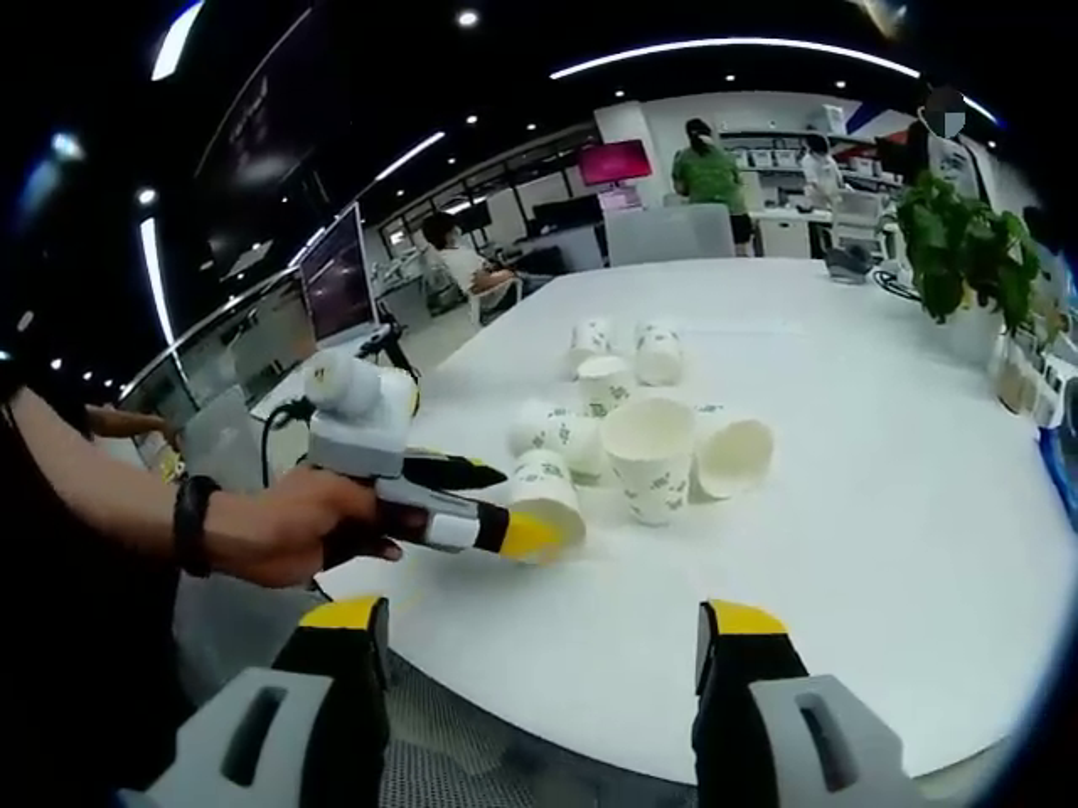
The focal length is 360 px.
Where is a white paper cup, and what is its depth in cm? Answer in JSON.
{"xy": [645, 436], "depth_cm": 24.9}
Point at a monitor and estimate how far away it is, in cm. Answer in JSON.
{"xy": [615, 160], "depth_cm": 215.8}
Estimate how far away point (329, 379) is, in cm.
17.5
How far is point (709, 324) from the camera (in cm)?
55.6
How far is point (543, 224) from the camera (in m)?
4.08
